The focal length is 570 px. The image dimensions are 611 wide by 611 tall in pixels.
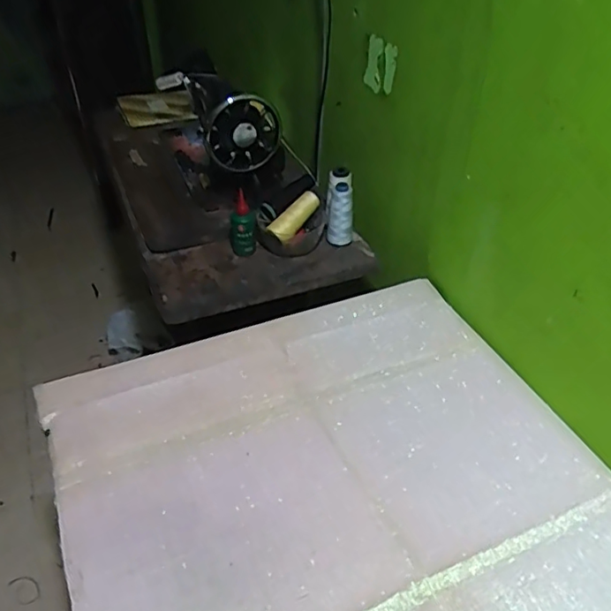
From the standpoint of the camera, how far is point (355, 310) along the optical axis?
87.9 cm

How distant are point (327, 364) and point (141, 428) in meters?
0.262

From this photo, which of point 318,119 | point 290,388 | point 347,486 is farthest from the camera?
point 318,119

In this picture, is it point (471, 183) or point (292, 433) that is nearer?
point (292, 433)

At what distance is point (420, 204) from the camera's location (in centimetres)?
95.5

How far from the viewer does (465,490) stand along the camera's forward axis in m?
0.666

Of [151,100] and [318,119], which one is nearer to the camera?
[318,119]

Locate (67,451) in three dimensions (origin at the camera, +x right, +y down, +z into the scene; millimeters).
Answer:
(-288, 177, 690)

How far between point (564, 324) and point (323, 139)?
2.185 feet

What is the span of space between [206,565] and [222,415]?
199 millimetres

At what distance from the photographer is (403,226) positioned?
1.007 metres

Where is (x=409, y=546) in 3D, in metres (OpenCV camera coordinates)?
(0.111, 0.256, 0.609)

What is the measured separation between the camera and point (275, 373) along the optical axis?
2.604 ft

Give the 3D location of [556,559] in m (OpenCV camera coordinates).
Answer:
(0.262, 0.265, 0.596)

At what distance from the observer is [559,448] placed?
0.707 m

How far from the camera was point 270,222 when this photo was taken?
101.9 centimetres

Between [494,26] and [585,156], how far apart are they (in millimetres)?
219

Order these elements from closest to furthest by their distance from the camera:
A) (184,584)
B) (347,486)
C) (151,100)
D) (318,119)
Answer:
(184,584) → (347,486) → (318,119) → (151,100)

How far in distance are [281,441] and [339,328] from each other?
0.208 meters

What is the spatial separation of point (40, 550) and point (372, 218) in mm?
1095

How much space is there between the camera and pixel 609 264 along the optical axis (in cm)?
61.7

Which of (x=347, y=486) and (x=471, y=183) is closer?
(x=347, y=486)

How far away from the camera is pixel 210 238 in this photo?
106.2 centimetres
